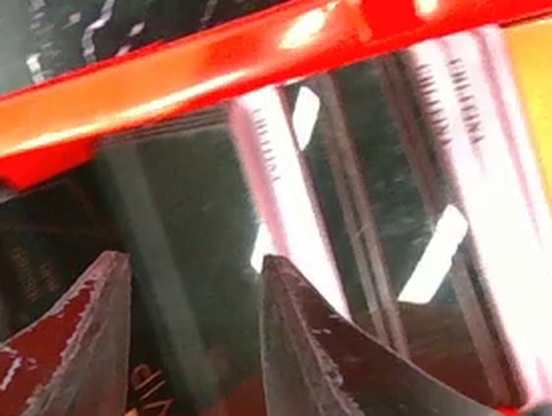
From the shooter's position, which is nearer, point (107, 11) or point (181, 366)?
point (107, 11)

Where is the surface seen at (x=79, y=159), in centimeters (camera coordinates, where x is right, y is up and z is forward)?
(-5.3, 1.3, 20.7)

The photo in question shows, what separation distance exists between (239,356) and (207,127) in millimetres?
66

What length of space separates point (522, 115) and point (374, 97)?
1.27 inches

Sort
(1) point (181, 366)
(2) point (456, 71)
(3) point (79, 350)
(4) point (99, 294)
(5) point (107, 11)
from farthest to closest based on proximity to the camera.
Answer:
(1) point (181, 366), (5) point (107, 11), (2) point (456, 71), (4) point (99, 294), (3) point (79, 350)

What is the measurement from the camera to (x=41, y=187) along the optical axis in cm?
19.8

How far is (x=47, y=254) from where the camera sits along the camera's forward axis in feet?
0.655

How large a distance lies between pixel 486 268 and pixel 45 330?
0.345ft

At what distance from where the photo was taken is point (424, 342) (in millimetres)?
191

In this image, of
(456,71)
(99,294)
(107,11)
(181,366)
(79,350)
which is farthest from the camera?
(181,366)

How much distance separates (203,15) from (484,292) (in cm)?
9.5

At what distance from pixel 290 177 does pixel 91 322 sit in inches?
3.69

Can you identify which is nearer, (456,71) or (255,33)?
(255,33)

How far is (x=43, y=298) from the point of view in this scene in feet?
0.649

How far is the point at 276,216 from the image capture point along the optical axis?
198mm

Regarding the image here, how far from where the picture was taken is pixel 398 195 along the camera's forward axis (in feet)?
0.592

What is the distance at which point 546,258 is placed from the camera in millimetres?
166

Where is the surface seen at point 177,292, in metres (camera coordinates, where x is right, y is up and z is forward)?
(-0.028, -0.023, 0.219)

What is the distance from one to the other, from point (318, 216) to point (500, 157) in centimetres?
4.7

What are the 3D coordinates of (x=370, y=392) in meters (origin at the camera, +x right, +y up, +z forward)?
(0.010, -0.019, 0.084)

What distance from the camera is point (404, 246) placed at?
18.4cm

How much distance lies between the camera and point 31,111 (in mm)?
130
